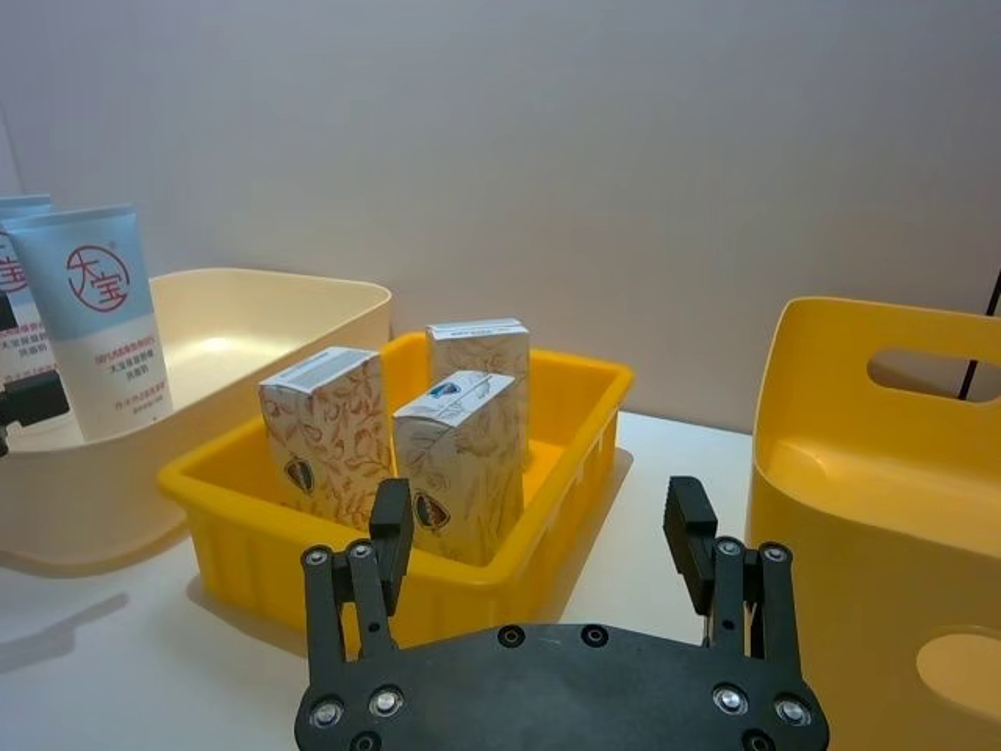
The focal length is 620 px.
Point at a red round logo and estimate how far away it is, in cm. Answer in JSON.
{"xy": [99, 274], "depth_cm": 35.4}
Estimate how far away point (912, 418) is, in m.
0.42
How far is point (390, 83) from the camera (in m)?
0.51
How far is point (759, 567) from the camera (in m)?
0.14
